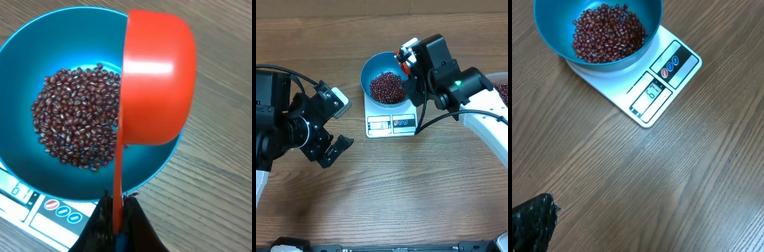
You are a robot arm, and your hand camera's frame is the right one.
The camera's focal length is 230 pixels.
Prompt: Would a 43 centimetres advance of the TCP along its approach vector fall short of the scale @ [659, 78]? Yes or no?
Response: No

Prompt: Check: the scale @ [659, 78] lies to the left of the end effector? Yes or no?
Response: Yes

